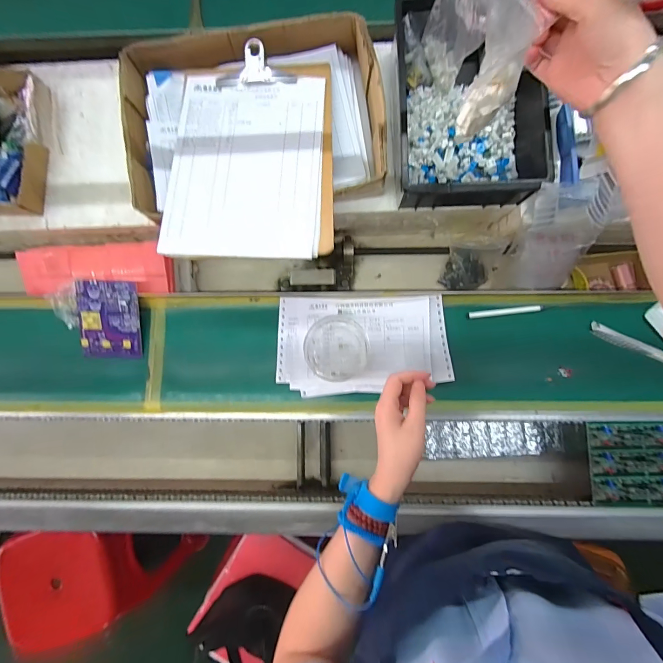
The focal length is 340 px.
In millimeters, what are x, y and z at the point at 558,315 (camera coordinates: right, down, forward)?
(362, -25, 549)

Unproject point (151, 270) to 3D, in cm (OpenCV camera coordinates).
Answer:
(-29.8, -10.1, 57.0)

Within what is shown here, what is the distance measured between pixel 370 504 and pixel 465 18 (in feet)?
1.94

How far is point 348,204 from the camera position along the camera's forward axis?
21.37 inches

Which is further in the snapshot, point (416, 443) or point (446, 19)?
point (446, 19)

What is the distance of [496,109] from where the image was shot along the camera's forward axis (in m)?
0.37

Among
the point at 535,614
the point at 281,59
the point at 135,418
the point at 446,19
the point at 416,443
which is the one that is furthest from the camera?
the point at 135,418

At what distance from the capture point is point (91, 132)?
558 mm

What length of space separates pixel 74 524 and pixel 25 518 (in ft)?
0.28

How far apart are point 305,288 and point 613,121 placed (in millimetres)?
479

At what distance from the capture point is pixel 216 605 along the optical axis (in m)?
0.76

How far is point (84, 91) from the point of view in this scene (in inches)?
22.13

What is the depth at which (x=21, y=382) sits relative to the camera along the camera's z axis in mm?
682

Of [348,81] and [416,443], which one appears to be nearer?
[416,443]

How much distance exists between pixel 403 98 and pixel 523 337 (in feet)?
1.31

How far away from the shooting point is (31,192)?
1.760 ft

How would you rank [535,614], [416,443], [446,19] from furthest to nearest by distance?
1. [446,19]
2. [416,443]
3. [535,614]

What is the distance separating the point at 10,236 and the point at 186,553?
40.20 inches

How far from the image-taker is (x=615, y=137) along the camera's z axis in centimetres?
27.5

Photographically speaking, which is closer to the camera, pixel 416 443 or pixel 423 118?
pixel 416 443

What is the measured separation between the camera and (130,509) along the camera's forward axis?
541 mm

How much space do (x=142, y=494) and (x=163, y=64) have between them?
2.250 ft

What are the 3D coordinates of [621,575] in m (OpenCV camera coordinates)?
(0.641, 0.540, 0.761)
